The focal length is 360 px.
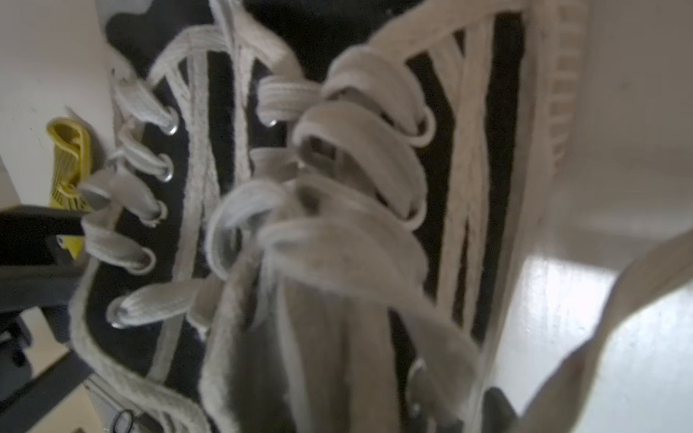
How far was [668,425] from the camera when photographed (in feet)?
0.351

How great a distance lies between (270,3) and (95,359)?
0.131 meters

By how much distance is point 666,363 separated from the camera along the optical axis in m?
0.102

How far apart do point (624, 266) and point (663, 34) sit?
0.062m

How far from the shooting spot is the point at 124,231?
0.149 m

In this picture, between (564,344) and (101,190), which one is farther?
(101,190)

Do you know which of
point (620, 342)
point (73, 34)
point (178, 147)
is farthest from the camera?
point (73, 34)

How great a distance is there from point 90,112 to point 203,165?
0.633 feet

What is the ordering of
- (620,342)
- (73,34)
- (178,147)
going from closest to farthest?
(620,342) → (178,147) → (73,34)

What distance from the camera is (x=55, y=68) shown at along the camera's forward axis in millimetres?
282

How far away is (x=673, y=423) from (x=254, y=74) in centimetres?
16.8

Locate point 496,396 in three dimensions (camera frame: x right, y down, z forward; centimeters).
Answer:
(3.8, 4.2, 8.5)

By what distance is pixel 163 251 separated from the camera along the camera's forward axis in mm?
146

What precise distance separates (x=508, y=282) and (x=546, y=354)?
5.5 centimetres

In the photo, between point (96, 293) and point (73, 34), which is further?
point (73, 34)

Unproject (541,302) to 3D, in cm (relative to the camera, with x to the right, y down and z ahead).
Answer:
(7.2, 2.9, 12.1)

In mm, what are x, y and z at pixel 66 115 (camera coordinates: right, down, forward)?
(-203, -70, 296)

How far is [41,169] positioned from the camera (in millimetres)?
365

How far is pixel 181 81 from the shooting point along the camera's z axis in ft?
0.418

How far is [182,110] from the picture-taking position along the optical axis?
0.433ft

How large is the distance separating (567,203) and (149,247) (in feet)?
0.495

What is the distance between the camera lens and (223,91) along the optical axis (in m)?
0.118

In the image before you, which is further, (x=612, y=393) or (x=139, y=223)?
(x=139, y=223)
